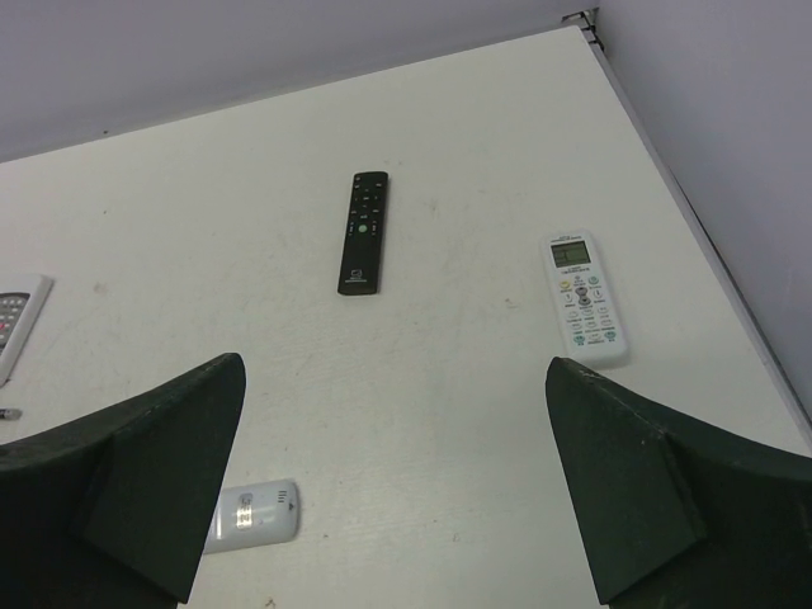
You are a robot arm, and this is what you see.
1. how far till the fingertips are even with the display
The display is 243 mm ahead.
2. How far forward until the jaws are level with the black remote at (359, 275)?
Roughly 253 mm.
3. Which way is the white remote control at (593, 333), left or right of the gripper jaws?
Right.
4. Let me know the depth of the white remote control at (593, 333).
Around 412 mm.
5. What's the lateral misalignment of the display relative to the jaws?
Close to 152 mm to the right.
